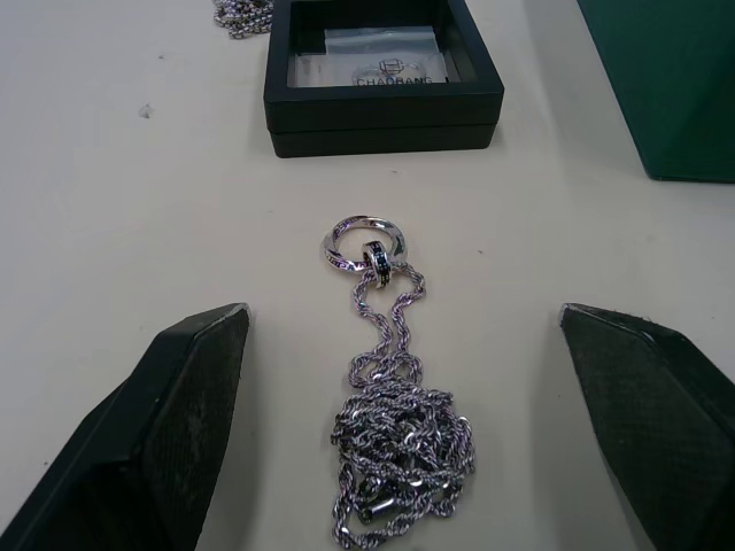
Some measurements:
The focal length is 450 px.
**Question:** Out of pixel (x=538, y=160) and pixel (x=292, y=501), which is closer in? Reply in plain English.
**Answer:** Pixel (x=292, y=501), it seems.

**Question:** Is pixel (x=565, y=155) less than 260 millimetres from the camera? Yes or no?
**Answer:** Yes.

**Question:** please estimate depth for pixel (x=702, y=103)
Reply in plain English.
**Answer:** Depth: 110 millimetres.

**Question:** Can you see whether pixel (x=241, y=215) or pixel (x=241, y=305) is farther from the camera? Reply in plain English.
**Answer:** Pixel (x=241, y=215) is more distant.

